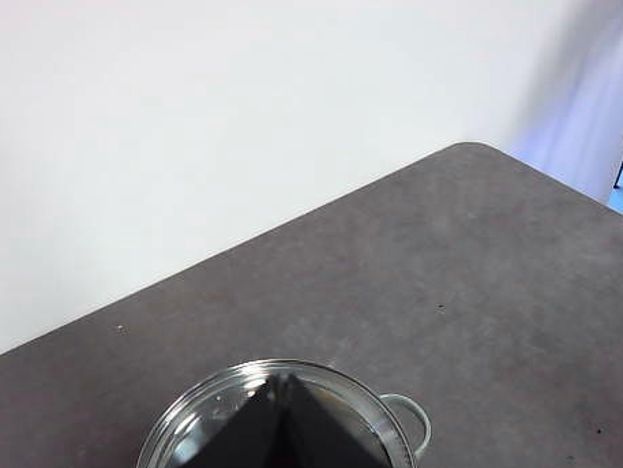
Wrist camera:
Of the lid @ x=205, y=426 and point x=135, y=356, the one in front from the camera's view is the lid @ x=205, y=426.
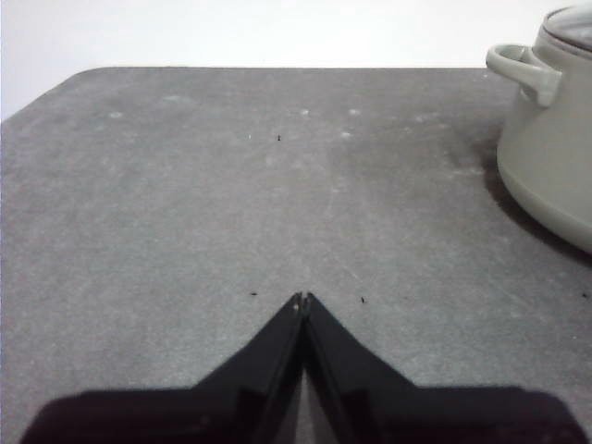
Of point x=259, y=19 and point x=292, y=266, the one in front from the camera's view is point x=292, y=266.
